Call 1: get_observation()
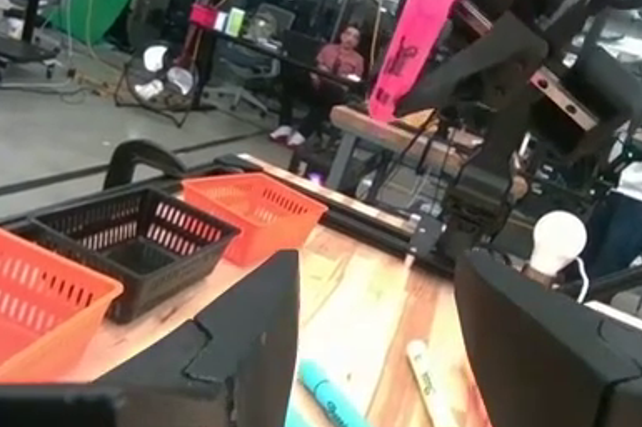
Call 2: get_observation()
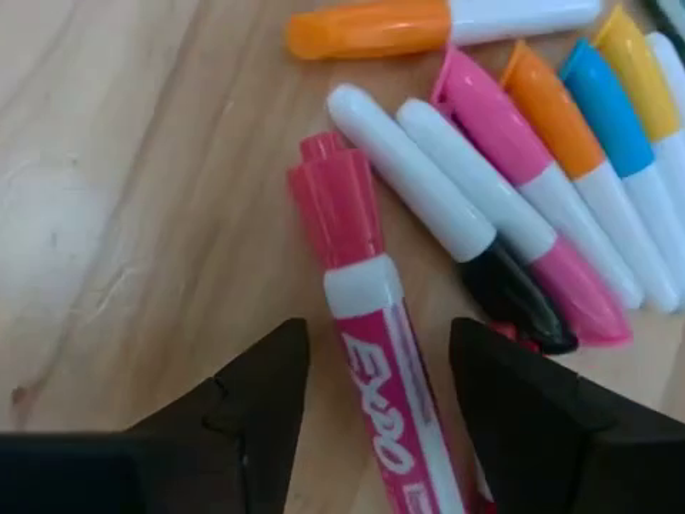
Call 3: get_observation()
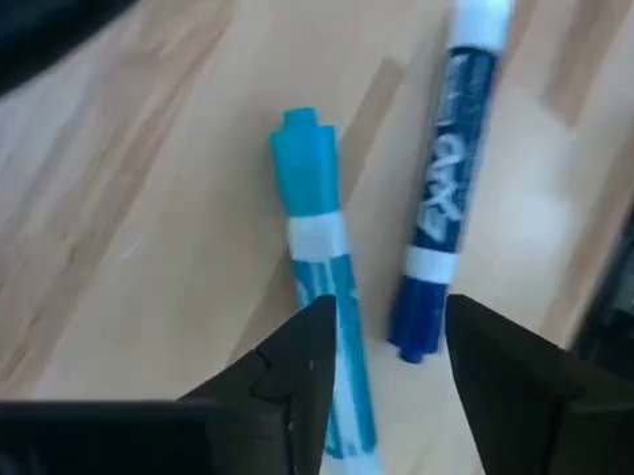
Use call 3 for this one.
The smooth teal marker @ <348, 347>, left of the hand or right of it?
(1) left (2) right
1
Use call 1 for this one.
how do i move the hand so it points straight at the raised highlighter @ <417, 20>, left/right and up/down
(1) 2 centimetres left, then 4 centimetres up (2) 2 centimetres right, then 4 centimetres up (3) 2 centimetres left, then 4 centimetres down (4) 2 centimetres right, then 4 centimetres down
2
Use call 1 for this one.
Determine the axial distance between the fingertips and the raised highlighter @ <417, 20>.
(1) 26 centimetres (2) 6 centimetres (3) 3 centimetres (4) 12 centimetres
4
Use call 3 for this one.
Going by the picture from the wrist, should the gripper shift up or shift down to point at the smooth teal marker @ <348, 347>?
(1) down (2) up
1
